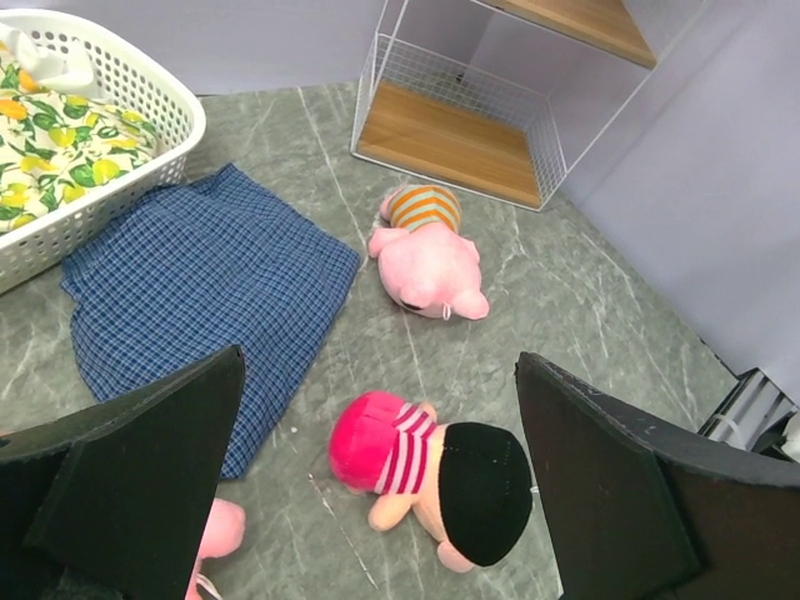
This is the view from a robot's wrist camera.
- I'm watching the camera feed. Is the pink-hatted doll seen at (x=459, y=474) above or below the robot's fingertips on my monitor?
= below
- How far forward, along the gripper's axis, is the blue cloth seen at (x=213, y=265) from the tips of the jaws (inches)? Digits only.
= 8.9
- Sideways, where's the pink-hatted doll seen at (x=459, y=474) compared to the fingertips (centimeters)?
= right 5.3
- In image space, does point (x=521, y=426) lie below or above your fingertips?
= below
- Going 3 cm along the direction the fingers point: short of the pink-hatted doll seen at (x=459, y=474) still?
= yes
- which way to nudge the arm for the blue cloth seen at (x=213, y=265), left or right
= left
